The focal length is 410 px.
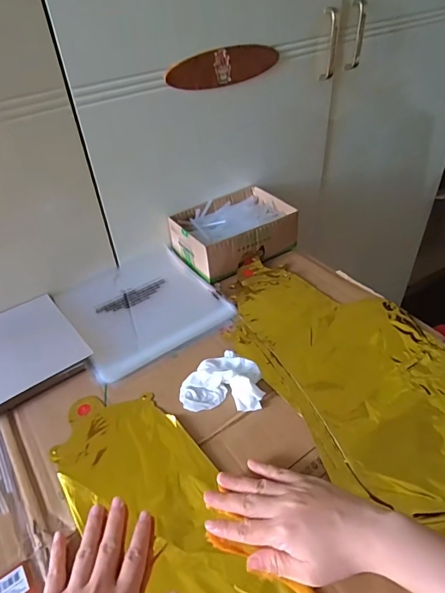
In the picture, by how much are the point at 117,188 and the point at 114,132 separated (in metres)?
0.095

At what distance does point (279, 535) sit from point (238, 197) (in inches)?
21.79

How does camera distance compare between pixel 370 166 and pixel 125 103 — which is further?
pixel 370 166

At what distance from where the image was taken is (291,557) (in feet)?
1.102

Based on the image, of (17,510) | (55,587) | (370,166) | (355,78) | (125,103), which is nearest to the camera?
(55,587)

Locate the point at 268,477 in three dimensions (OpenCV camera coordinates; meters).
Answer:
(0.045, 0.175, 0.394)

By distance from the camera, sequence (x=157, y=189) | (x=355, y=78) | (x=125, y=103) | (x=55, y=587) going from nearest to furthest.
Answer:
1. (x=55, y=587)
2. (x=125, y=103)
3. (x=157, y=189)
4. (x=355, y=78)

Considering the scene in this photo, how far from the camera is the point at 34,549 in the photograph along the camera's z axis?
0.373 m

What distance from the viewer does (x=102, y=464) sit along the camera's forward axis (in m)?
0.429

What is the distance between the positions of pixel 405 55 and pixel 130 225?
966 millimetres

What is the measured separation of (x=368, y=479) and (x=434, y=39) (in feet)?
3.781

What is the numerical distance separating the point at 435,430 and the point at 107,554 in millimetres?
351

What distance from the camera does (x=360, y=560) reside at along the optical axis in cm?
32.0

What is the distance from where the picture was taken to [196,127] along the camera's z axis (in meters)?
0.743

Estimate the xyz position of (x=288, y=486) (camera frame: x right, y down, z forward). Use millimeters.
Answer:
(61, 176, 377)

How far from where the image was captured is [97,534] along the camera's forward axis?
1.207ft

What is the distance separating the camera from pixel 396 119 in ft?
4.325

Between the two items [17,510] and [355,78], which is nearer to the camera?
[17,510]

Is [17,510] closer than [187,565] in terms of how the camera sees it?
No

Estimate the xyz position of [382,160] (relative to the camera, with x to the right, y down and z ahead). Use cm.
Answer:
(57.2, -48.5, 145.3)

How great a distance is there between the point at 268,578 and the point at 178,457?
0.452 ft

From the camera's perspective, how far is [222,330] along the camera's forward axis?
1.863ft

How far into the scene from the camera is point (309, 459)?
0.422m
